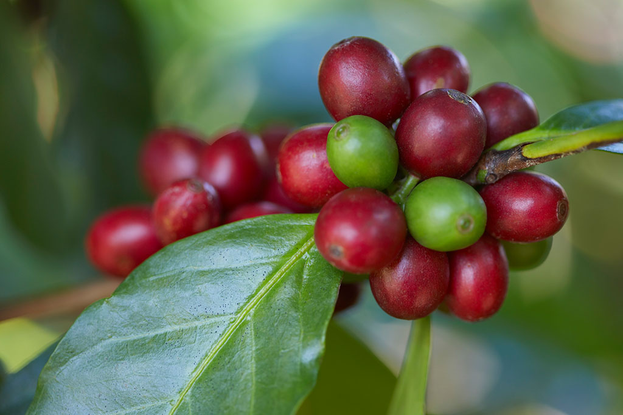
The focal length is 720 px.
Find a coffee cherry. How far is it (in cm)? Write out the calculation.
Location: (524, 207)
Opposite edges: (487, 208), (568, 205)
Apparent span = √((568 - 487)² + (208 - 205)²) = 81 px
True span ≈ 1.4 cm
Distance from the camera = focal length × true span / apparent span = 720 × 1.4 / 81 = 12.4 cm
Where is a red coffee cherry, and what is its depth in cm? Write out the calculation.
Location: (362, 81)
Opposite edges: (322, 59), (408, 104)
Apparent span = √((408 - 322)² + (104 - 59)²) = 97 px
True span ≈ 1.7 cm
Distance from the camera = focal length × true span / apparent span = 720 × 1.7 / 97 = 12.6 cm
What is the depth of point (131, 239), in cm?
15.6
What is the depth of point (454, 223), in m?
0.113
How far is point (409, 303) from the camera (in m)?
0.121
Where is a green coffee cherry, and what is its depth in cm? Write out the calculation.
Location: (445, 214)
Opposite edges: (406, 204), (486, 224)
Apparent span = √((486 - 406)² + (224 - 204)²) = 82 px
True span ≈ 1.3 cm
Distance from the camera = focal length × true span / apparent span = 720 × 1.3 / 82 = 11.4 cm
